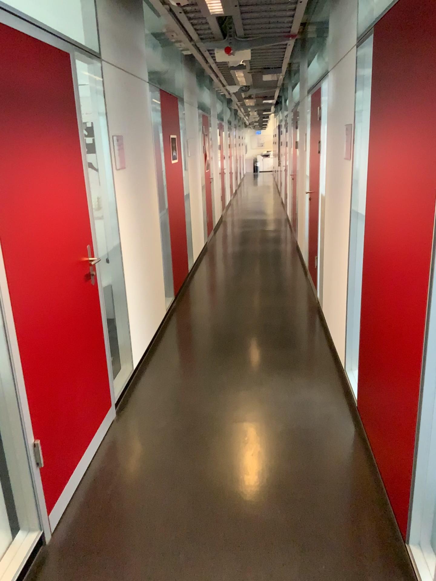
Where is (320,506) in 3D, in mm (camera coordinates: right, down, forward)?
(476, 1024, 2234)

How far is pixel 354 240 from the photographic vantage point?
112 inches

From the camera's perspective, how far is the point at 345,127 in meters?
3.23

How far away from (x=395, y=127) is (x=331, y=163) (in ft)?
6.27

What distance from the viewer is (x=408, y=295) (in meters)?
1.89

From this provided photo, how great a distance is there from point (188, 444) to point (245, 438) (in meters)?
0.33

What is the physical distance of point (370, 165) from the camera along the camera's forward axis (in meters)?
2.39

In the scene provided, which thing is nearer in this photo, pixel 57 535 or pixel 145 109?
pixel 57 535

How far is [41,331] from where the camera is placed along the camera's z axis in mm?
2047

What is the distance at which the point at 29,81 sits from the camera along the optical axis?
1993 mm

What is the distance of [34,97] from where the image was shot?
203 centimetres

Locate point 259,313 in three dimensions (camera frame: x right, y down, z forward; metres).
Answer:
(0.42, 0.29, 4.82)

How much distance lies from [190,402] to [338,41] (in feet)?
8.65

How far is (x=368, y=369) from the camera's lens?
8.55 ft

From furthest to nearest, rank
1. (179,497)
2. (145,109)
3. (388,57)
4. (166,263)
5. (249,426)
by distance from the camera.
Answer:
(166,263) → (145,109) → (249,426) → (179,497) → (388,57)

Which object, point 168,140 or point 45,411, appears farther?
point 168,140

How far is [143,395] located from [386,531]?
5.76 ft

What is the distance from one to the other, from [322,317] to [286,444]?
1934mm

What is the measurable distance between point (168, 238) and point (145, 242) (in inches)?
36.2

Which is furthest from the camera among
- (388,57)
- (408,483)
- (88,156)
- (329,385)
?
(329,385)

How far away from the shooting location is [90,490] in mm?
2408

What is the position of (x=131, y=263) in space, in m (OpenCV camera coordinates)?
(-0.62, -0.15, 3.53)

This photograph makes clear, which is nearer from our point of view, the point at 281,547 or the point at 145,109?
the point at 281,547
